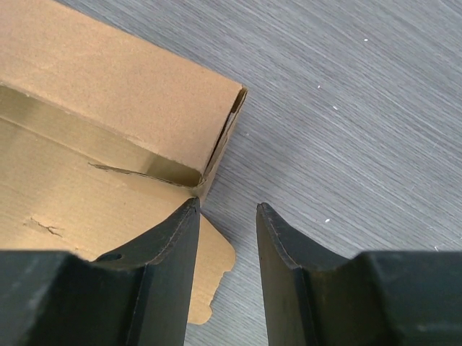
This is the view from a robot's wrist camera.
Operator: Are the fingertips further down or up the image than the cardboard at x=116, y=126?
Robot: down
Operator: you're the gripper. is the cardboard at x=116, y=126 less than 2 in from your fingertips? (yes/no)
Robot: no
